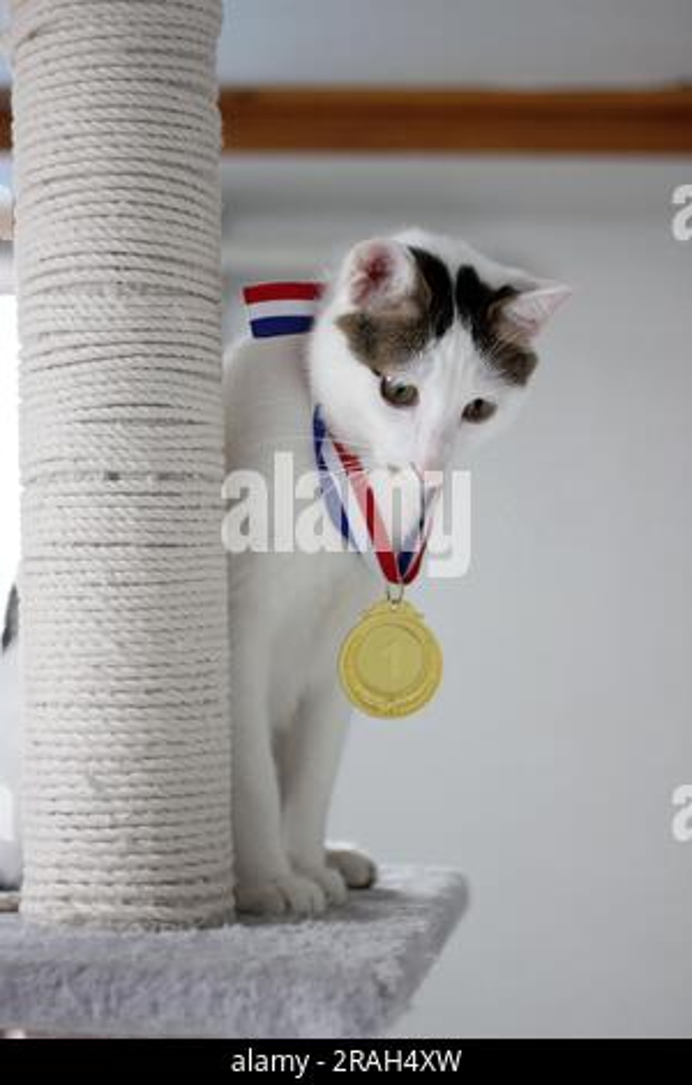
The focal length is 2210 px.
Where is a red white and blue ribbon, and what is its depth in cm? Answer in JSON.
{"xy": [365, 509], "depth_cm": 90.3}
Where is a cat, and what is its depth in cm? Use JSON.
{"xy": [294, 610], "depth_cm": 91.5}
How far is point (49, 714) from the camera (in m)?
0.851
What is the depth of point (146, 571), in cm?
84.5
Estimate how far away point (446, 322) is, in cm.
88.7
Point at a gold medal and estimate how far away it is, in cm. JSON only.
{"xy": [390, 661], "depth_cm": 89.0}
